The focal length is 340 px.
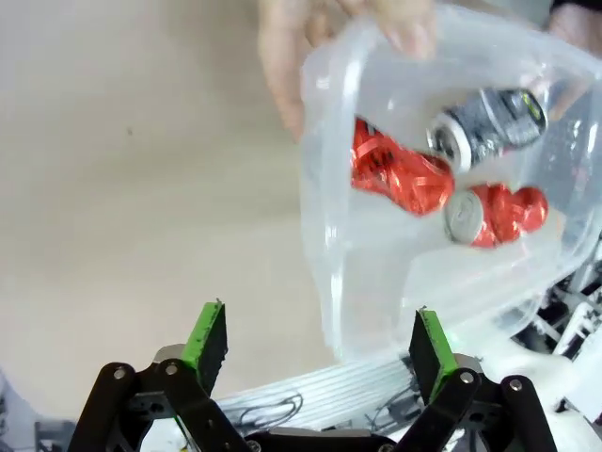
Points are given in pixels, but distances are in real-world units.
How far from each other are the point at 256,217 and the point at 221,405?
55.9 cm

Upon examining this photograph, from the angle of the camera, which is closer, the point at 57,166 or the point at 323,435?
the point at 323,435

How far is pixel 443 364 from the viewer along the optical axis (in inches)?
4.01

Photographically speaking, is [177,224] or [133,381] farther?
[177,224]

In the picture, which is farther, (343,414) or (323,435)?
(343,414)

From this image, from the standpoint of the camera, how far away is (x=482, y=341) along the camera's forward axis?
727 mm

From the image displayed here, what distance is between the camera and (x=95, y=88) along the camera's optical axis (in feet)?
0.889

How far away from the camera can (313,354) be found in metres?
0.536

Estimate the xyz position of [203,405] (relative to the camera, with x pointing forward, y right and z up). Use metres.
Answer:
(0.082, -0.027, -0.048)

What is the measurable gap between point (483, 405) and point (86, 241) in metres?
0.392

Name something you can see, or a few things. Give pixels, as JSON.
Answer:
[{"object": "tub", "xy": [329, 217]}]

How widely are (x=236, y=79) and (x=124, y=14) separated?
0.136 m

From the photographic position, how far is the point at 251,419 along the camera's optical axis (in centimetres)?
78.3

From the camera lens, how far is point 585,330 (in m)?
1.396

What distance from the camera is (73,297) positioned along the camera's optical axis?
35.5 centimetres

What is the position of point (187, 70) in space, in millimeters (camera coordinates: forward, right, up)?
(297, -111, 157)

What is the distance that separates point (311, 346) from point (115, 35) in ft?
1.637

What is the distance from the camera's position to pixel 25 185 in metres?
0.281
